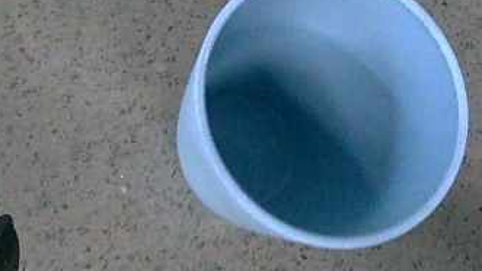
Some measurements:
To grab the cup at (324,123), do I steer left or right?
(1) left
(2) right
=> (2)
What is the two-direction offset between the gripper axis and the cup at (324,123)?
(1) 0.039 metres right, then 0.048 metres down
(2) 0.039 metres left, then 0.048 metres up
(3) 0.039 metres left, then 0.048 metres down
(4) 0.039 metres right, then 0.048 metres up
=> (1)
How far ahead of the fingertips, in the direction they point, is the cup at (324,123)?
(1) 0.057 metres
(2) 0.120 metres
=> (2)
